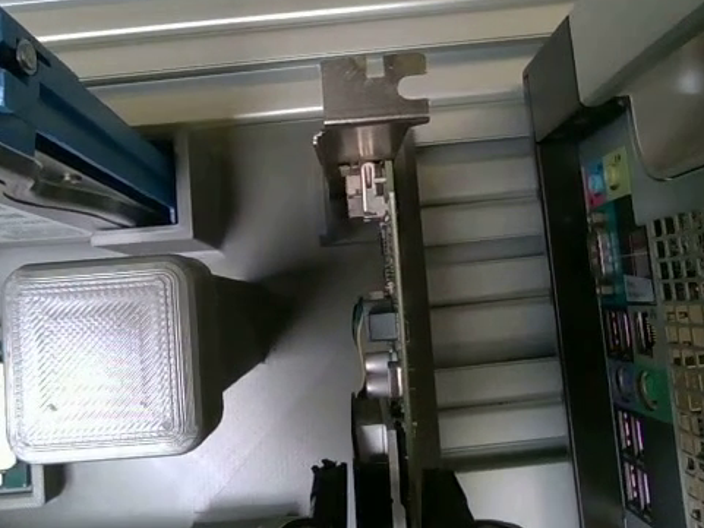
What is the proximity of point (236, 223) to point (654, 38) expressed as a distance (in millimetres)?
149

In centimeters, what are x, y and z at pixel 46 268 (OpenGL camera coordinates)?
(-4.4, -0.1, -8.1)

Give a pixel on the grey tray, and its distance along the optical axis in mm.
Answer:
[268, 435], 216 mm

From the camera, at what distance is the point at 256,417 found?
217 mm

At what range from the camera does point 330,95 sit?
0.339ft

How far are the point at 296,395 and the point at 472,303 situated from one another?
0.08 meters

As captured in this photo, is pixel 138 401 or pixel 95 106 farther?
pixel 95 106

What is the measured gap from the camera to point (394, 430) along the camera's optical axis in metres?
0.13

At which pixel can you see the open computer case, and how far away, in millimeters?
(691, 129), 146 millimeters

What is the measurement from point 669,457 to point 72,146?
0.601ft

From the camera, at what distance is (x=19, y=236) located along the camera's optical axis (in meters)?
0.19

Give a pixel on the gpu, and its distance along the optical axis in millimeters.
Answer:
[398, 290], 139 millimeters

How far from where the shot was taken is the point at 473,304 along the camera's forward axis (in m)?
0.23

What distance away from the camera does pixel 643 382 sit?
18.4 centimetres

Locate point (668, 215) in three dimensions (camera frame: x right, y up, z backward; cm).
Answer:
(8.8, 1.3, -16.1)

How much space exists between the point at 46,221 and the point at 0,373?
7.7 centimetres

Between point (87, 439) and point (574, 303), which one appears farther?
point (574, 303)

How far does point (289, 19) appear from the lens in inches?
9.17

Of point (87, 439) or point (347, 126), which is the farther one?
point (347, 126)

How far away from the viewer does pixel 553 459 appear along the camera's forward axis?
0.22 m
